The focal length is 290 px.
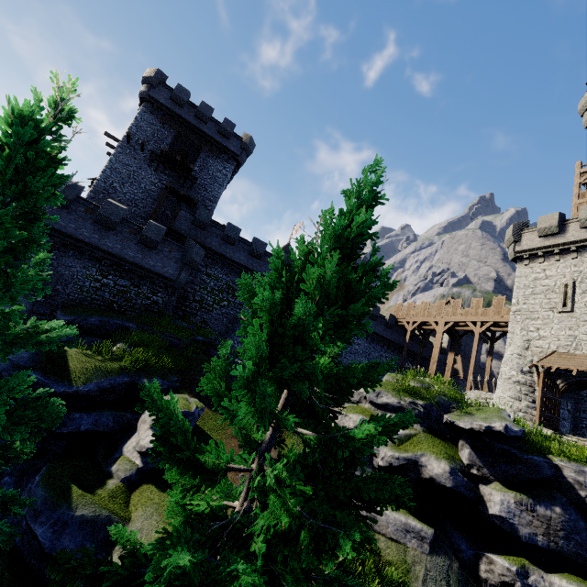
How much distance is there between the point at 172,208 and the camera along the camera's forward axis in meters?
28.5

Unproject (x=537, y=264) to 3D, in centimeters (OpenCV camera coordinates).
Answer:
(1977, -235, 2383)

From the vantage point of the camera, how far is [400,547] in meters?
11.8

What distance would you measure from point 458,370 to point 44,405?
44.0 m

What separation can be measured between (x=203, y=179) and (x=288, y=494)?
3126cm

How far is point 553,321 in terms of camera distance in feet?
69.9

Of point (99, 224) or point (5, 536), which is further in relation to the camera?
point (99, 224)

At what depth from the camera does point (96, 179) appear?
1010 inches

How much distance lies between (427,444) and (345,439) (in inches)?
441

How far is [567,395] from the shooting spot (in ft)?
65.5

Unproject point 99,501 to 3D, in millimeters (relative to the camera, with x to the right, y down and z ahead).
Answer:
(-6155, 6592, 9312)

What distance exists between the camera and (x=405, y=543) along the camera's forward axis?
38.8 feet

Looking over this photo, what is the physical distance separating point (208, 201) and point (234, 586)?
31.1 m

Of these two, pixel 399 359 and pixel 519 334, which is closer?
pixel 519 334

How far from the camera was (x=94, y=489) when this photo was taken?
31.6 ft

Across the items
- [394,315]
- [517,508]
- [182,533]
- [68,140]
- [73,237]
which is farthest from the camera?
[394,315]

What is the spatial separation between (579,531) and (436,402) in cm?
608

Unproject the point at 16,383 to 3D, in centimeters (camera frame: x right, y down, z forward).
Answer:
(-398, 130, 421)

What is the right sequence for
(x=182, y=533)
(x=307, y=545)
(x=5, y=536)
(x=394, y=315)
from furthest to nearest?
(x=394, y=315) > (x=5, y=536) > (x=182, y=533) > (x=307, y=545)

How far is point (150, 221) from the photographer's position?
877 inches

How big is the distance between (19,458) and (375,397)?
13.4 metres

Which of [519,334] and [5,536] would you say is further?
[519,334]

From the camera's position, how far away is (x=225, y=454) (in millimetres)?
4590
